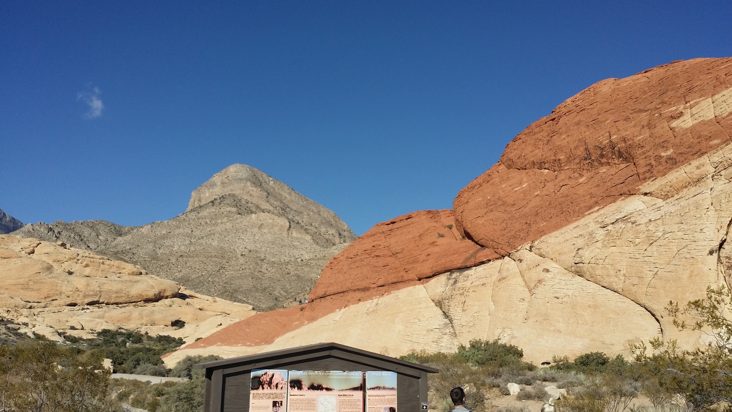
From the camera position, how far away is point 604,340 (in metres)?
19.8

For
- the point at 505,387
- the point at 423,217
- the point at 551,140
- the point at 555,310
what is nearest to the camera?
the point at 505,387

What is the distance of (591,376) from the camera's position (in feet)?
56.1

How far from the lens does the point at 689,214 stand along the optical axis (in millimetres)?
18953

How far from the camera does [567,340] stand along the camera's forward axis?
20953 millimetres

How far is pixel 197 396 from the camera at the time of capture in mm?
18172

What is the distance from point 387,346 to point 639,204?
563 inches

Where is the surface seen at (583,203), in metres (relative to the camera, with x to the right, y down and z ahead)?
(9.73, -0.11, 24.00)

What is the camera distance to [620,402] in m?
12.5

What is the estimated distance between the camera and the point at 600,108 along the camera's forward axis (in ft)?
85.4

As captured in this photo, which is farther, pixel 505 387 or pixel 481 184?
pixel 481 184

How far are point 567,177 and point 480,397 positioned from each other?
14.2m

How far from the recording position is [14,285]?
51094 mm

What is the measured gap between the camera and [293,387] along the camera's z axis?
853 centimetres

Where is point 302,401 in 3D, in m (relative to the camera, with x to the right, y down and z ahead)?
(-1.01, 3.07, 8.48)

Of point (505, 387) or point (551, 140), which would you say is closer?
point (505, 387)

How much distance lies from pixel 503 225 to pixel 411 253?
23.5ft

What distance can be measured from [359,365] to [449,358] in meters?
16.3

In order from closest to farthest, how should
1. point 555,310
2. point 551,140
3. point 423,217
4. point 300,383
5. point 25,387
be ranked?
point 300,383 → point 25,387 → point 555,310 → point 551,140 → point 423,217

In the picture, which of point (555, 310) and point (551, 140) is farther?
point (551, 140)

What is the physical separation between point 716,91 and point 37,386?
24644mm

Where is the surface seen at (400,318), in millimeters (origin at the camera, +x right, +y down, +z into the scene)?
(1874, 6201, 29578)

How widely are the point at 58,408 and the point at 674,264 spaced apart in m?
19.0
